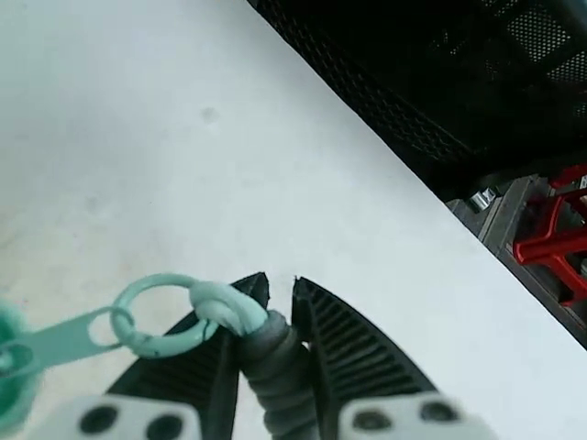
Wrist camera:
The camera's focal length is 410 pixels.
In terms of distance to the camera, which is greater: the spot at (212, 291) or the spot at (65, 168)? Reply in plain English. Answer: The spot at (65, 168), I'd say.
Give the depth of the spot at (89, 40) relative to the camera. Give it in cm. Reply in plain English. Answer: 30.8 cm or so.
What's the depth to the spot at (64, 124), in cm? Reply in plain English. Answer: Maybe 28.5 cm.
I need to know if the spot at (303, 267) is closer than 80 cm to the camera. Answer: Yes.
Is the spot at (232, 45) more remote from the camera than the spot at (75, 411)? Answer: Yes.
